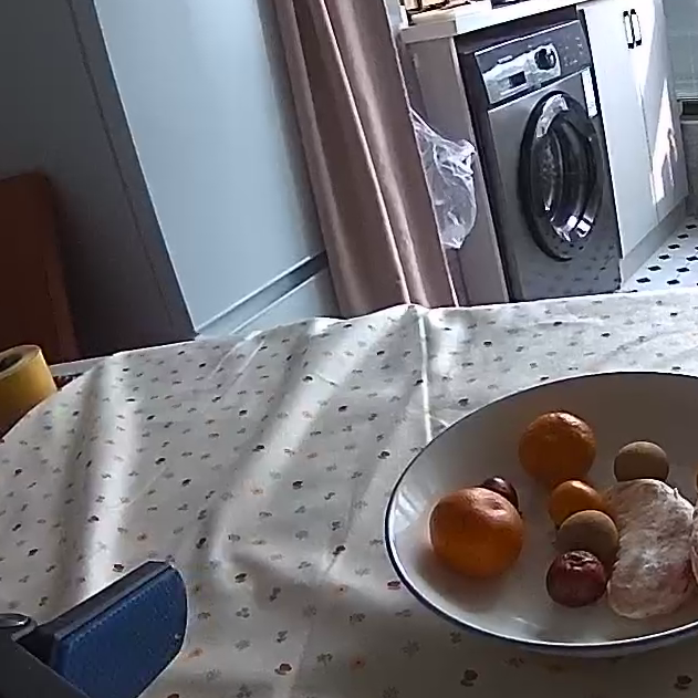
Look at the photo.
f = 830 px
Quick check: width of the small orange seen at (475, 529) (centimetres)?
about 4.3 centimeters
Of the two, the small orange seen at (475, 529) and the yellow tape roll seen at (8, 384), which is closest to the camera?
the small orange
